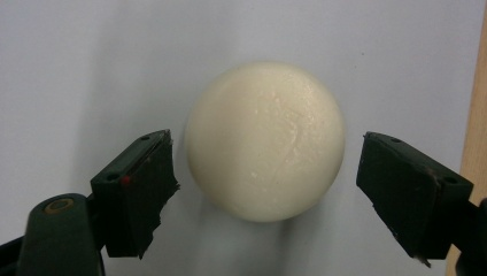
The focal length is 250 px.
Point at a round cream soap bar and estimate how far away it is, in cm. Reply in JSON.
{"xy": [264, 139], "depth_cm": 9.4}
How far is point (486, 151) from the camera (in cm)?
14.1
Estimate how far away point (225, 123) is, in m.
0.095
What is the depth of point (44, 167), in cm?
13.7
